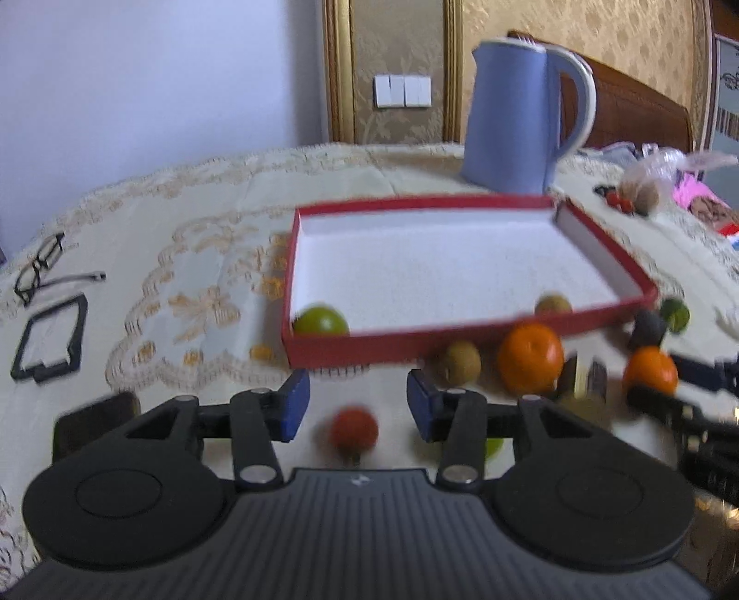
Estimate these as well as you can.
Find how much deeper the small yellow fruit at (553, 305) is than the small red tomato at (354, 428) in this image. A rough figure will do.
Approximately 6 centimeters.
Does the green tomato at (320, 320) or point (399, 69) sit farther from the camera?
Point (399, 69) is more distant.
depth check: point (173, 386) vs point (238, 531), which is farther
Point (173, 386), I'd say.
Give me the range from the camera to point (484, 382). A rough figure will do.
Looks like 20 centimeters.
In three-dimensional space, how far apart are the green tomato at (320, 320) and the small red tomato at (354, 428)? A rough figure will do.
Somewhere around 7 centimeters.
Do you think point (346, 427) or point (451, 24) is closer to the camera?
Point (346, 427) is closer.
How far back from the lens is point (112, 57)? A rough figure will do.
59 centimeters from the camera.
